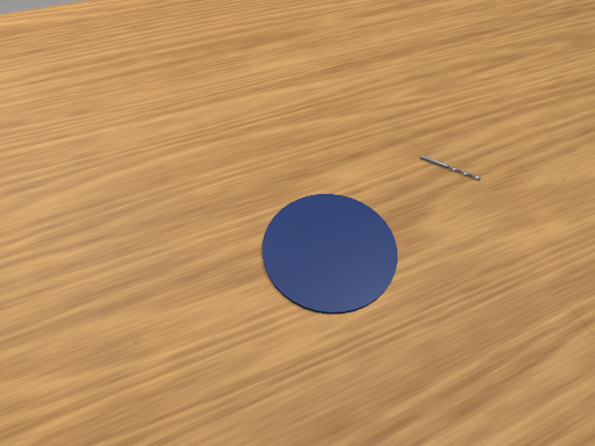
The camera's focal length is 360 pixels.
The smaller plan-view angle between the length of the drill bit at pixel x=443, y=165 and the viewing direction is 63°.
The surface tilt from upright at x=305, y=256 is 90°.
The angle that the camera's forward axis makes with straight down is 34°.
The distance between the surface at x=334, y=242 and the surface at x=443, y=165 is 12.9 cm.
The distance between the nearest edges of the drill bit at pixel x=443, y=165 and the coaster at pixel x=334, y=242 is 7.7 cm.
